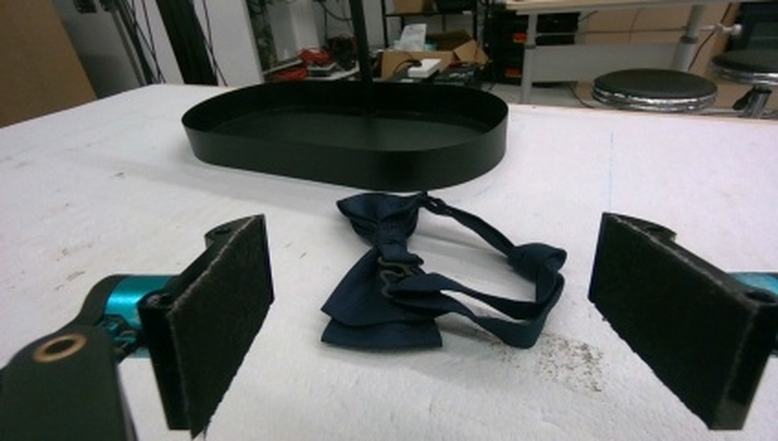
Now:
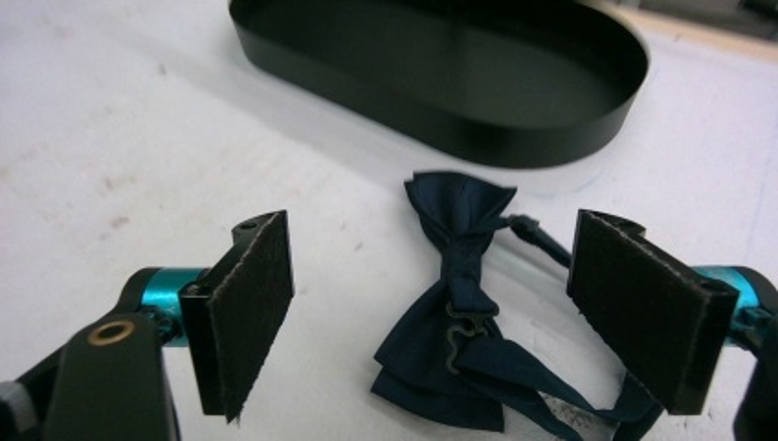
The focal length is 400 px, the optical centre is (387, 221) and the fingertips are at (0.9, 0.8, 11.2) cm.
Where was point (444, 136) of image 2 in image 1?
[367, 173]
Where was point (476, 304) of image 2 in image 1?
[402, 256]
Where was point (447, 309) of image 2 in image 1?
[378, 261]
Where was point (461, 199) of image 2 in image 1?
[384, 203]
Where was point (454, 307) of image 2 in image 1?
[384, 259]
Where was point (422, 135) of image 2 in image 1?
[350, 180]
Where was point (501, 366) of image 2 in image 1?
[426, 283]
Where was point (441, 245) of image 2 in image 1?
[370, 234]
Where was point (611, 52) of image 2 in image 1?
[486, 113]
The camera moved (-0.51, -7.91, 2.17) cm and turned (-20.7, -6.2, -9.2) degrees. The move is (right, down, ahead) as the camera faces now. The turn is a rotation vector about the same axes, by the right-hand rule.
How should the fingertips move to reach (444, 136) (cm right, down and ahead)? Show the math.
Same point in image 1: (367, 173)
Lens distortion: small
With the camera's turn undone = (367, 173) rotated by (20.7, 6.2, 9.2) degrees = (432, 13)
Shift in y = 13 - 136 = -123 px
Pixels from centre = 13 - 221 = -208 px
Depth = (focal length × move down - pixels from centre × move ahead) / shift = (400 × (-7.91) - (-208) × 2.17) / (-123) = (-3164 - (-451.36)) / (-123) = -2712.64 / (-123) = 22.1 cm
Right of the camera = (x - centre x) × depth / focal length = (444 - 387) × 22.1 / 400 = 3.1 cm
Down from the camera = (y - centre y) × depth / focal length = (136 - 221) × 22.1 / 400 = -4.7 cm
From the fingertips = (right, down, depth) - fingertips = (3.1, -4.7, 22.1) - (0.9, 0.8, 11.2) = (2.2, -5.5, 10.9) cm
Between the fingers? no
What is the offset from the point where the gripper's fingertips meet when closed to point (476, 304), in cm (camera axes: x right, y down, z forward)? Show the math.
Same point in image 1: (402, 256)
Lens distortion: small
With the camera's turn undone = (402, 256) rotated by (20.7, 6.2, 9.2) degrees = (453, 114)
Shift in y = 114 - 304 = -190 px
Pixels from centre = 114 - 221 = -107 px
Depth = (focal length × move down - pixels from centre × move ahead) / shift = (400 × (-7.91) - (-107) × 2.17) / (-190) = (-3164 - (-232.19)) / (-190) = -2931.81 / (-190) = 15.4 cm
Right of the camera = (x - centre x) × depth / focal length = (476 - 387) × 15.4 / 400 = 3.4 cm
Down from the camera = (y - centre y) × depth / focal length = (304 - 221) × 15.4 / 400 = 3.2 cm
From the fingertips = (right, down, depth) - fingertips = (3.4, 3.2, 15.4) - (0.9, 0.8, 11.2) = (2.5, 2.4, 4.2) cm
Between the fingers? no
